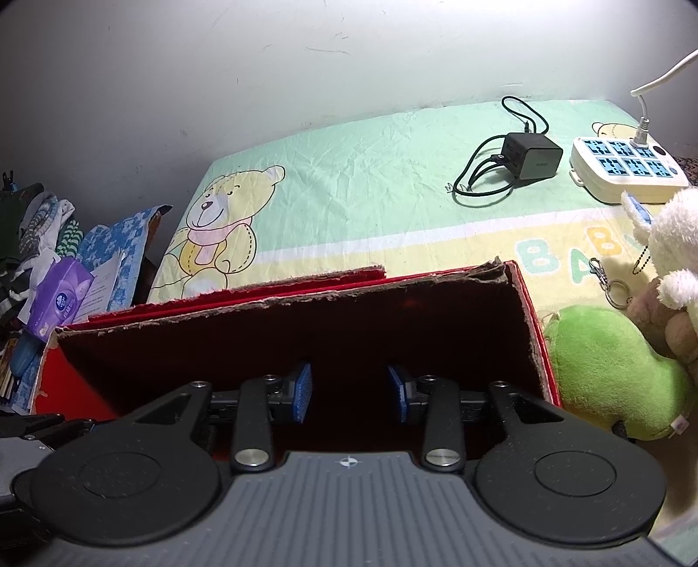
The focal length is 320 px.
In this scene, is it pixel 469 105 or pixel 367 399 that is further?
pixel 469 105

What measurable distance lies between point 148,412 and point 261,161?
0.460m

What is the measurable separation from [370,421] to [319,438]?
0.036 metres

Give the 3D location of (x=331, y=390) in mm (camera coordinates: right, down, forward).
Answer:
(-10, 58, 171)

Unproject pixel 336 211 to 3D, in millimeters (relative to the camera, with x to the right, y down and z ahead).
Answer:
(-15, -78, 348)

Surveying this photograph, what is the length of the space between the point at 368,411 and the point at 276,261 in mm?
190

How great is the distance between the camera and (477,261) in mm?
269

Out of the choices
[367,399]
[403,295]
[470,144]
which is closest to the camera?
[403,295]

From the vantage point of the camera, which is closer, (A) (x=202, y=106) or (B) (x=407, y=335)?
(B) (x=407, y=335)

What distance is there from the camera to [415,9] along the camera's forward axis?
1.054 ft

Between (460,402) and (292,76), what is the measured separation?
19.20 inches

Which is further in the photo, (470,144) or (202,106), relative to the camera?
(202,106)

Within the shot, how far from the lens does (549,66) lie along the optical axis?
1.188 feet

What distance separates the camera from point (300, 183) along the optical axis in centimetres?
39.6

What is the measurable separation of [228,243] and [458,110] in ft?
1.256

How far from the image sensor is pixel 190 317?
0.446ft

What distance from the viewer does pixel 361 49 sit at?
37.8cm

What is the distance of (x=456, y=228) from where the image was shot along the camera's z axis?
0.973 ft

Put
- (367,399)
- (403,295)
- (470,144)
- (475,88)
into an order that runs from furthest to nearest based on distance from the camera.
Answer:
(475,88) → (470,144) → (367,399) → (403,295)

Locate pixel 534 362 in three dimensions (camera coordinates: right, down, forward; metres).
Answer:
(0.058, 0.025, 0.089)

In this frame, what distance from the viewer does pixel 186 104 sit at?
1.396ft

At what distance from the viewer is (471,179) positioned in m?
0.318

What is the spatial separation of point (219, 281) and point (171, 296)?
0.069 m
